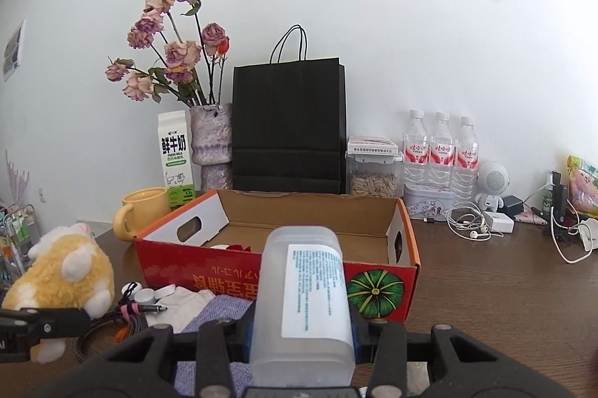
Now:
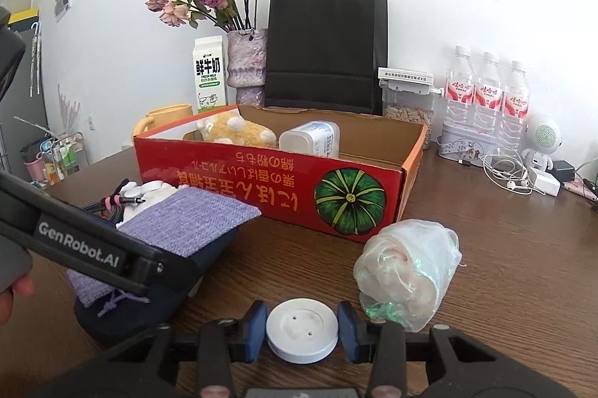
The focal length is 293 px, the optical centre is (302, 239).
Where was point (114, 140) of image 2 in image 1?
[67, 214]
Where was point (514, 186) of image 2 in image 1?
[476, 234]
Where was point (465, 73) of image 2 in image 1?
[420, 135]
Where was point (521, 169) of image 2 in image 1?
[479, 216]
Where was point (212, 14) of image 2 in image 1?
[174, 87]
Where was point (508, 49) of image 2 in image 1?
[456, 105]
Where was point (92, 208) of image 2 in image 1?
[107, 316]
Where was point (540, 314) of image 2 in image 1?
[524, 343]
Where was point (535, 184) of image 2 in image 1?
[493, 227]
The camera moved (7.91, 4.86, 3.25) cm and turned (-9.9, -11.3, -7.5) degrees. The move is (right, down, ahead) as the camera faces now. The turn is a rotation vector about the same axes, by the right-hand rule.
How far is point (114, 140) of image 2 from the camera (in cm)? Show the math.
Same point in image 1: (67, 214)
Lens distortion: too large to triangulate
Depth by eye ≈ 121.0 cm
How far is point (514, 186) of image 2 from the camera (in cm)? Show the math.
Same point in image 1: (476, 234)
Lens distortion: too large to triangulate
Depth by eye ≈ 36.1 cm
